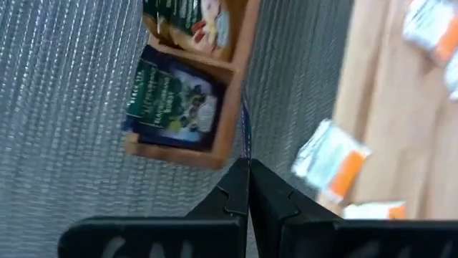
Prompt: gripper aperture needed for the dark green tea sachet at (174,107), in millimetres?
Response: Something like 72 mm.

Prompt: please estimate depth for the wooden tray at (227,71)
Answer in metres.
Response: 0.192 m from the camera.

